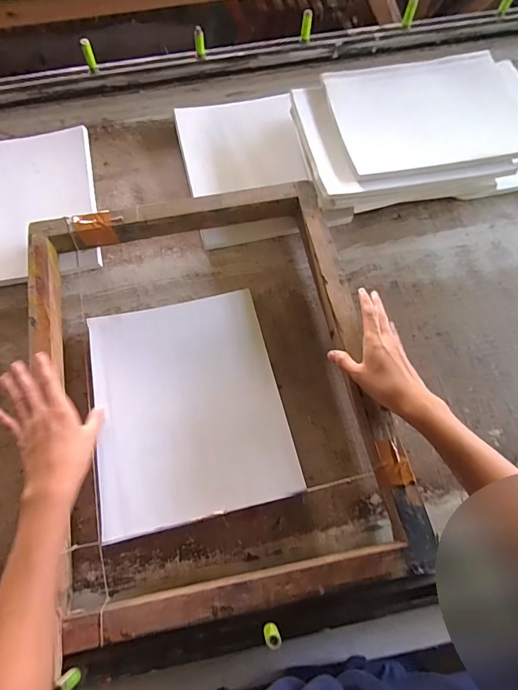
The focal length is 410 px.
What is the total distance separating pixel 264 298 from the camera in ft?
1.88

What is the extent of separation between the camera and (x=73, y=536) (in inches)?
17.15

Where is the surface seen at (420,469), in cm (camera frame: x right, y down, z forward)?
(19.0, 14.8, 49.9)

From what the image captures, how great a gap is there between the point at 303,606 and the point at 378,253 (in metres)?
0.46

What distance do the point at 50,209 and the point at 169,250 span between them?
0.20 metres

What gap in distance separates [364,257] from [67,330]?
428 mm

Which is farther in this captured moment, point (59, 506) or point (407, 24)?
point (407, 24)

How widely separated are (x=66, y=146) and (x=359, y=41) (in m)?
0.56

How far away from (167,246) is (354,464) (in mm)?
395

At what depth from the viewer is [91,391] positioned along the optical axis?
1.615 feet

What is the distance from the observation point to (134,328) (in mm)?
518

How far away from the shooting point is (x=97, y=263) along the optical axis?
57.4cm

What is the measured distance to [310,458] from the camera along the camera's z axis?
1.617ft

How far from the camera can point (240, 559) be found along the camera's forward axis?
451 mm

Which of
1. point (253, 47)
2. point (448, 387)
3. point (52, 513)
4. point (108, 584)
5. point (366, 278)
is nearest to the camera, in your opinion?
point (52, 513)

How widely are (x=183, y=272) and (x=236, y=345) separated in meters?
0.15

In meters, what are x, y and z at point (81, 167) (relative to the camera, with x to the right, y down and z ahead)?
(-0.283, -0.283, 0.634)

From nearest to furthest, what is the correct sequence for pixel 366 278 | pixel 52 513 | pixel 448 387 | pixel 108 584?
pixel 52 513
pixel 108 584
pixel 448 387
pixel 366 278

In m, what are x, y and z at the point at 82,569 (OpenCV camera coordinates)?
(-0.193, 0.244, 0.433)

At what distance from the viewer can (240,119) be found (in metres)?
0.67

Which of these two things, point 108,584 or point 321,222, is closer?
point 108,584

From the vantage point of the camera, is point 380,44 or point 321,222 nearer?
point 321,222

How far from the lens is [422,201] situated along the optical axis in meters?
0.65
